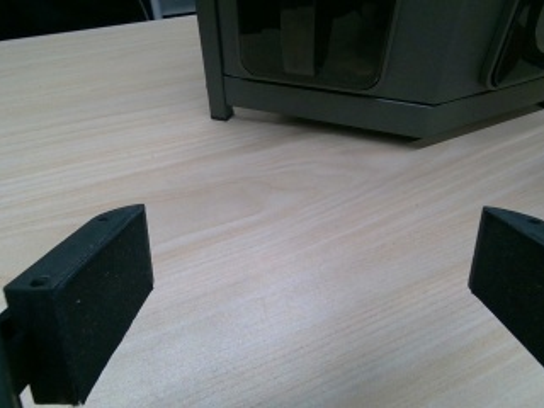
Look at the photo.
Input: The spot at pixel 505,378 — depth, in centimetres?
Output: 11.0cm
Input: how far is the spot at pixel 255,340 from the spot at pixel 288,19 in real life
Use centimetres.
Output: 13.3cm
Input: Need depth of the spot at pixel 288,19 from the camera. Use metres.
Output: 0.161m
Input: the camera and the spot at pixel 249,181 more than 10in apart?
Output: Nope
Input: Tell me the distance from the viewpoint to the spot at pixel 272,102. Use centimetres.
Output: 21.6cm
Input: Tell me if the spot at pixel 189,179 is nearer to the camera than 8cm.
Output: Nope
